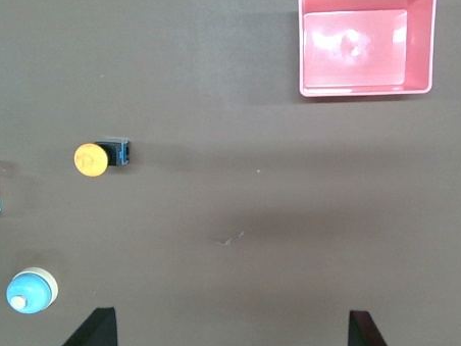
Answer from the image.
How far is the yellow button from the end of the gripper fingers? Use mm.

353

How far is the pink bin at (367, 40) from the end of the gripper fingers? Use mm.

421

